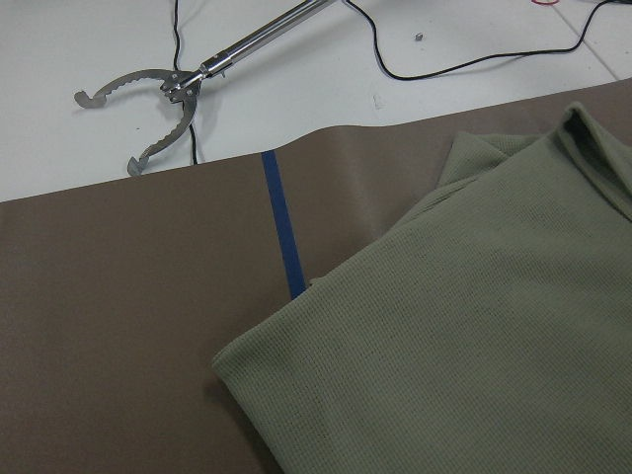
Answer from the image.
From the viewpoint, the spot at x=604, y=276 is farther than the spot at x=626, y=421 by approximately 4.4 cm.
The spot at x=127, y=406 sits 25.1 cm from the camera.
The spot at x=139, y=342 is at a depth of 27.1 cm.
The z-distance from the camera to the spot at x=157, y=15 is 62.9 cm.
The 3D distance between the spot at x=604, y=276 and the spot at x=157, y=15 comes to 62.2 cm.
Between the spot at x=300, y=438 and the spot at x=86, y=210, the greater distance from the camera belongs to the spot at x=86, y=210.
